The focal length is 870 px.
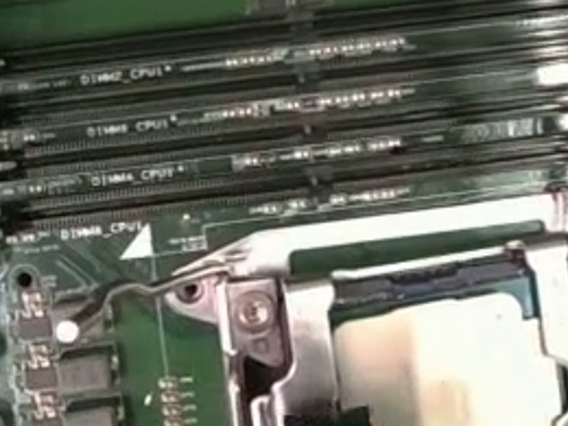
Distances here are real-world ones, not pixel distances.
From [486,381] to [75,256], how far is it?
8.5cm

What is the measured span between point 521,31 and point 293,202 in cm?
5.8

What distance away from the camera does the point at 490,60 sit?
175mm

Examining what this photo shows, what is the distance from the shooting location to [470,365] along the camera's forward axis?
174 millimetres

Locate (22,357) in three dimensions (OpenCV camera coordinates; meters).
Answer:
(-0.052, 0.028, 0.176)

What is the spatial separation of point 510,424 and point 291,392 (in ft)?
0.143

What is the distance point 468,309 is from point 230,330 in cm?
4.7

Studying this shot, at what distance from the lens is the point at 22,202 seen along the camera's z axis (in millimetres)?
171

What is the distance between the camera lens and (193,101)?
17.2 cm

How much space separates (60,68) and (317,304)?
0.069m

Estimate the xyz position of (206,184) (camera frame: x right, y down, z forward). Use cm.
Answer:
(-1.6, -0.6, 17.5)

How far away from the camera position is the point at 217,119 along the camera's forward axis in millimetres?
173

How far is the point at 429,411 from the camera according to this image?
0.574 feet

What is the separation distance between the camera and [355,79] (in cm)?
17.3

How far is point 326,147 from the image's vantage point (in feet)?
0.574

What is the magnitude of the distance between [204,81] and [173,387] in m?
0.062

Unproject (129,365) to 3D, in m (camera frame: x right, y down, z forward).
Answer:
(-0.031, 0.030, 0.178)

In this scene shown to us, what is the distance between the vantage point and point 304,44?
0.172 m
